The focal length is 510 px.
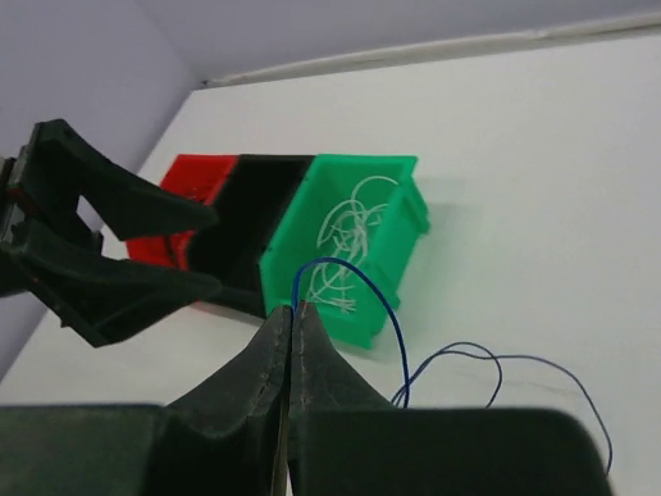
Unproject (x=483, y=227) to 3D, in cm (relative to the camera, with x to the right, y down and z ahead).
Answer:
(14.1, -1.9, 47.1)

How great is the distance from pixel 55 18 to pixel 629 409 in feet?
2.828

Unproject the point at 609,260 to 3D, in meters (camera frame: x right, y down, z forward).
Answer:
(0.220, 0.010, 0.404)

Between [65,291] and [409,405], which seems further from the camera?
[409,405]

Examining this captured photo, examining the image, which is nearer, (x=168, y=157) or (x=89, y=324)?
(x=89, y=324)

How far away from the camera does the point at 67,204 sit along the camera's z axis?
286 mm

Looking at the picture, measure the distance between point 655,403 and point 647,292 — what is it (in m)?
0.082

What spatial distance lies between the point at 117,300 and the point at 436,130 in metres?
0.400

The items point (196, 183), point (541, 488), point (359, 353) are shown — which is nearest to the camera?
point (541, 488)

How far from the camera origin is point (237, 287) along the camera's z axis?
0.569 meters

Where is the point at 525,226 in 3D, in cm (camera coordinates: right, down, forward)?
(17.3, -1.9, 45.3)

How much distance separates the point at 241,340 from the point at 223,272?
9.5cm

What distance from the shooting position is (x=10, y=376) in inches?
27.29

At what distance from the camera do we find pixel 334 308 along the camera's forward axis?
1.548ft

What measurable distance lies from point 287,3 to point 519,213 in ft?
1.621

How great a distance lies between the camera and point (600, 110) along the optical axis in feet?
1.569

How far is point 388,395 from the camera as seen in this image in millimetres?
430

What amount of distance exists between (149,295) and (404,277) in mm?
261

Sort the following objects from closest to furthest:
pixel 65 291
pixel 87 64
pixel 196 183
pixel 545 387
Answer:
pixel 65 291, pixel 545 387, pixel 196 183, pixel 87 64

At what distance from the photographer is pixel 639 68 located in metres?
0.483

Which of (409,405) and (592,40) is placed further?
(592,40)

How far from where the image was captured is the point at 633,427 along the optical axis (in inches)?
13.41

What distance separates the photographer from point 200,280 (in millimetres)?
308
